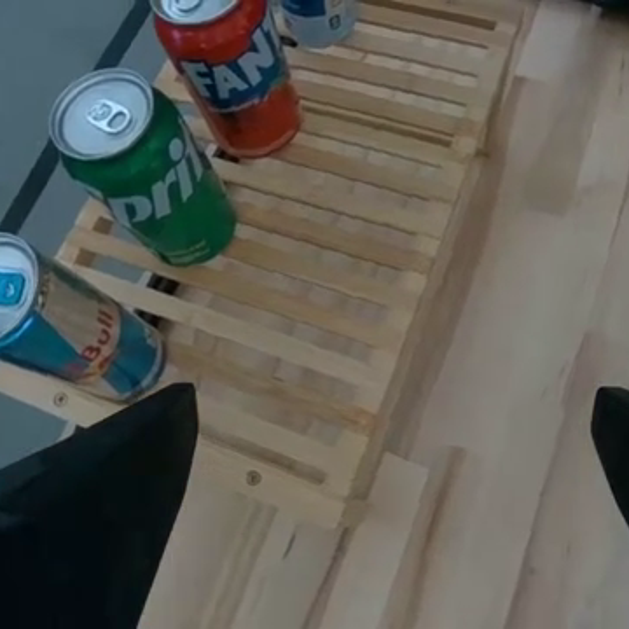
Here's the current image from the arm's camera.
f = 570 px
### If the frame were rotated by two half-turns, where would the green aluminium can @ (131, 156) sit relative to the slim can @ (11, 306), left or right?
right

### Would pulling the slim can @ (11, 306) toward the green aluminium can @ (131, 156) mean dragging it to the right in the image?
yes

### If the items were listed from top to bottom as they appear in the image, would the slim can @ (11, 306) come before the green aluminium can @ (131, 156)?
no

